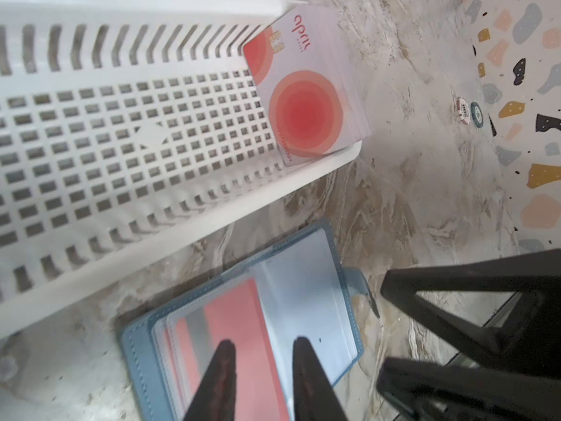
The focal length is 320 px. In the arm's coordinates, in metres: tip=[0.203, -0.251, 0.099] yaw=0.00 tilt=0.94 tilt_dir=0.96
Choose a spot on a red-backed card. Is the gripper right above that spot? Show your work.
Red-backed card: pixel (229, 318)
Spot straight below the gripper: (159, 328)
Gap right in the picture ≈ 0.039 m
Gap up in the picture ≈ 0.001 m
Picture right, in the arm's axes = (cos(yaw), sin(yaw)) = (cos(0.00), sin(0.00)) = (1.000, 0.000)
Picture up, in the arm's axes = (-sin(yaw), cos(yaw)) = (0.000, 1.000)
Move = gap right × picture right + gap up × picture up = 0.039 × (1.000, 0.000) + 0.001 × (0.000, 1.000) = (0.039, 0.001) m
Goal = tip + move = (0.203, -0.251) + (0.039, 0.001) = (0.242, -0.250) m
Length of the move = √(0.039² + 0.001²) = 0.039 m
Lined up (within 0.02 m)? 0.039 ≥ 0.02, so no
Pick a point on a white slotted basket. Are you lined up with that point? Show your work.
White slotted basket: pixel (42, 135)
Spot straight below the gripper: (159, 328)
Gap right in the picture ≈ -0.058 m
Gap up in the picture ≈ 0.080 m
Picture right, in the arm's axes = (cos(yaw), sin(yaw)) = (cos(0.00), sin(0.00)) = (1.000, 0.000)
Picture up, in the arm's axes = (-sin(yaw), cos(yaw)) = (0.000, 1.000)
Move = gap right × picture right + gap up × picture up = -0.058 × (1.000, 0.000) + 0.080 × (0.000, 1.000) = (-0.058, 0.080) m
Goal = tip + move = (0.203, -0.251) + (-0.058, 0.080) = (0.145, -0.171) m
Length of the move = √((-0.058)² + 0.080²) = 0.099 m
Lined up (within 0.02 m)? 0.099 ≥ 0.02, so no
